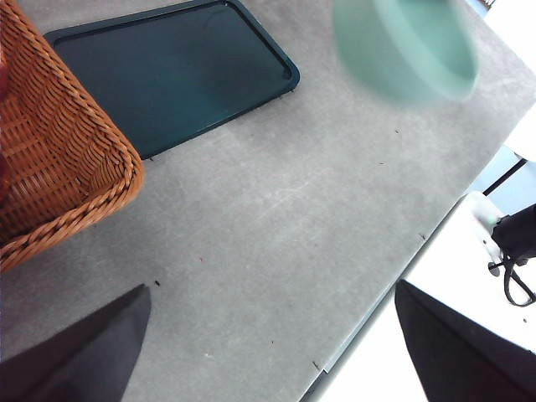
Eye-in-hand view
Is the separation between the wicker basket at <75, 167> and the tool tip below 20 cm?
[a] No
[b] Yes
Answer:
a
